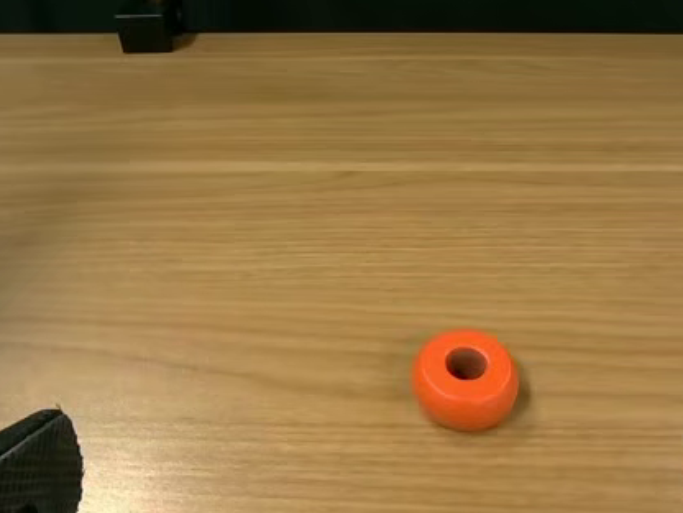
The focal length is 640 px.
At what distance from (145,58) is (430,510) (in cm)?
46.9

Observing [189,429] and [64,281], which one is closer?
[189,429]

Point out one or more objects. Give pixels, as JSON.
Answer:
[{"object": "orange ring", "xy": [467, 380]}]

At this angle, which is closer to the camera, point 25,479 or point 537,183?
point 25,479

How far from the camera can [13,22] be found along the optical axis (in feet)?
2.43

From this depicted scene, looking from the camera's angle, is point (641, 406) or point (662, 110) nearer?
point (641, 406)

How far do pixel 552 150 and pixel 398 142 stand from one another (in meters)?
0.10

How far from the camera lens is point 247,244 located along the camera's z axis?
0.36 m

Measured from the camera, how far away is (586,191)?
0.38m

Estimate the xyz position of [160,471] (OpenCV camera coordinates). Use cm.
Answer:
(-7.0, 8.3, 25.7)

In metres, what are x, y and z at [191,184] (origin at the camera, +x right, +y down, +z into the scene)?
(-0.094, -0.046, 0.407)

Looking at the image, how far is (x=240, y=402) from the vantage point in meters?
0.28

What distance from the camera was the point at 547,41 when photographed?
55.5 cm

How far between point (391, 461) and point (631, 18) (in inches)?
23.00

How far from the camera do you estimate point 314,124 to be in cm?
45.8

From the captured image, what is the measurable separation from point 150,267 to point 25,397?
9.0 centimetres

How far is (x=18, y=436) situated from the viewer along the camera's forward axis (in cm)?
8.7

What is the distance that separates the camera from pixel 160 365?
29.7 cm
